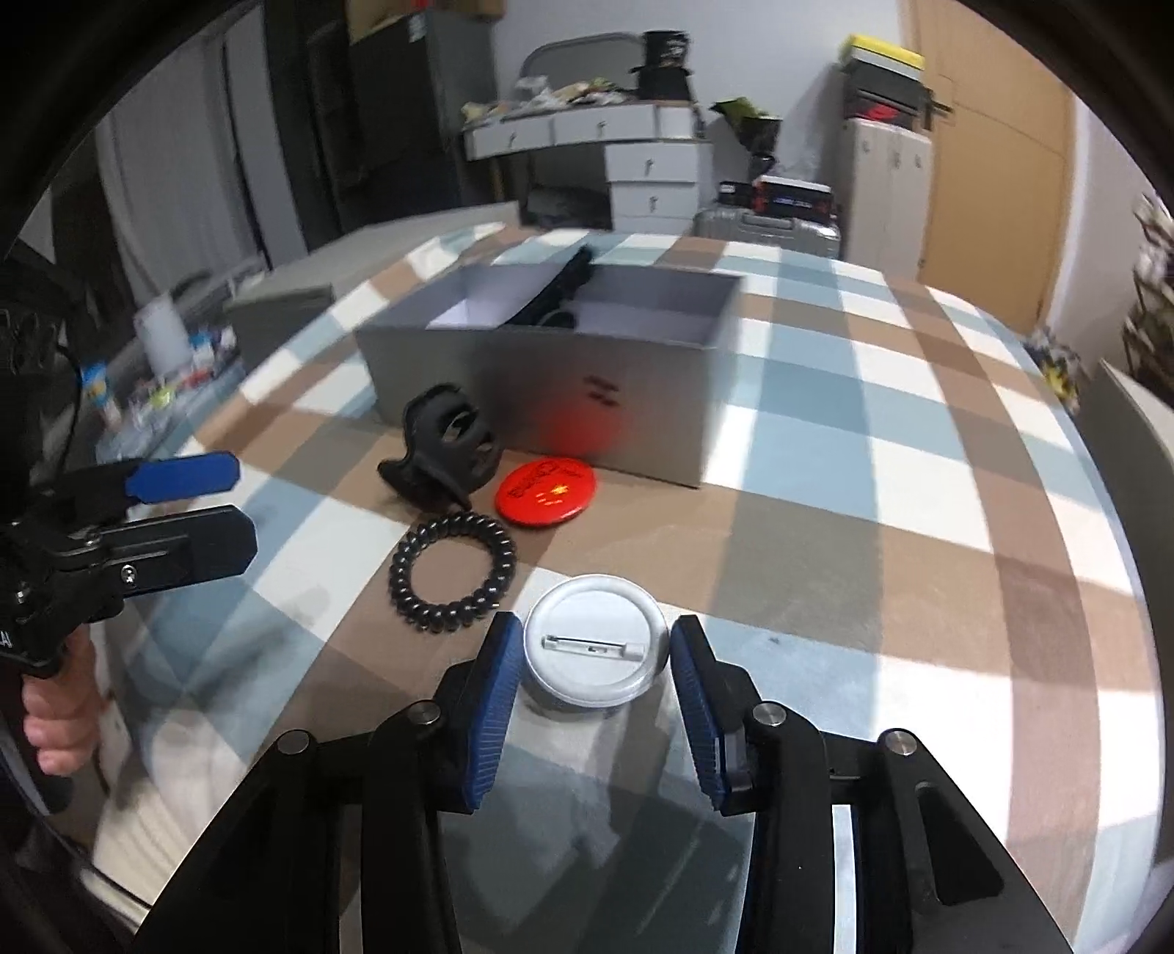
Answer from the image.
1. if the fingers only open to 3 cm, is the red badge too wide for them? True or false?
True
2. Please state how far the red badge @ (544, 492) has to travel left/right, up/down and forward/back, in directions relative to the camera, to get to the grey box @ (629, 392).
3.4 cm right, then 3.7 cm up, then 1.8 cm back
